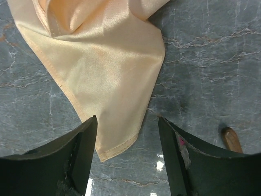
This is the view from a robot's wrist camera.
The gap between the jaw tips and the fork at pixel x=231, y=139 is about 3.7 inches.
